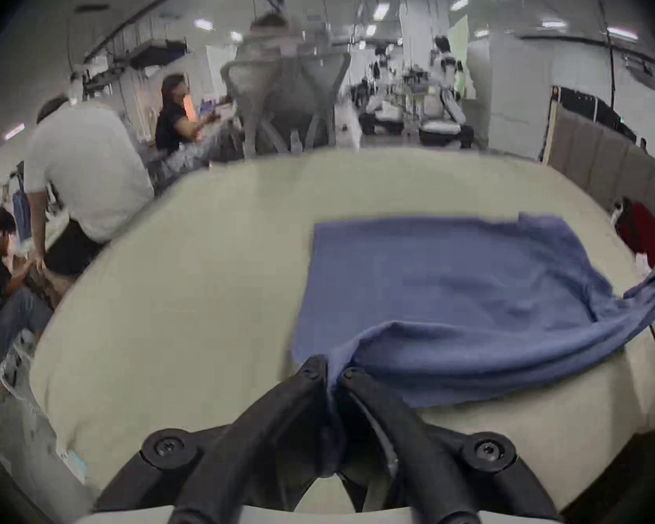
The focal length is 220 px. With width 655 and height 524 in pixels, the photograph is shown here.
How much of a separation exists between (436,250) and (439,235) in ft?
0.19

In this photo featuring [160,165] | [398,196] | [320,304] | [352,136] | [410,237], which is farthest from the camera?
[352,136]

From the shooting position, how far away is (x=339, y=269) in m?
0.34

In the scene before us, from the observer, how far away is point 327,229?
42.3 cm

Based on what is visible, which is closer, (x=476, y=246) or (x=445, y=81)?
(x=476, y=246)

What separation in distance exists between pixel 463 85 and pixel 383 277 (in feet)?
11.90

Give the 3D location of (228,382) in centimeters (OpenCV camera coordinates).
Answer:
(-11.7, 14.2, 22.4)

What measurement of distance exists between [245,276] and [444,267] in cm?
31.4

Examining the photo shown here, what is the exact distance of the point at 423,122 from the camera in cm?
235.7

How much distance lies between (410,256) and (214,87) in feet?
23.22

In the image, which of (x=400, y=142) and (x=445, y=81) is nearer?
(x=445, y=81)

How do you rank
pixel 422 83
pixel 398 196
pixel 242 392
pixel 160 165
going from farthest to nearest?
pixel 422 83 > pixel 160 165 > pixel 398 196 > pixel 242 392

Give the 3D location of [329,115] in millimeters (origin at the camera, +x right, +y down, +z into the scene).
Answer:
(9, -693, 924)

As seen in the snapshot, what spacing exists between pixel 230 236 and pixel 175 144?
1.26 meters

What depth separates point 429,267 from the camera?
30.2 cm

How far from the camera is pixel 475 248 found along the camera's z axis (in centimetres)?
33.2

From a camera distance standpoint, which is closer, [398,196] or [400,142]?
[398,196]

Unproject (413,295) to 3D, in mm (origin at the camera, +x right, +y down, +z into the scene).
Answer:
(109, 43, 271)

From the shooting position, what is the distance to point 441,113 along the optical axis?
241.2 cm

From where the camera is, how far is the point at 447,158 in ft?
2.44

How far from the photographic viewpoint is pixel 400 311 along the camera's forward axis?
0.25 metres

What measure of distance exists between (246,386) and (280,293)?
0.14 meters

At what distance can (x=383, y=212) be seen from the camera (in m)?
0.47
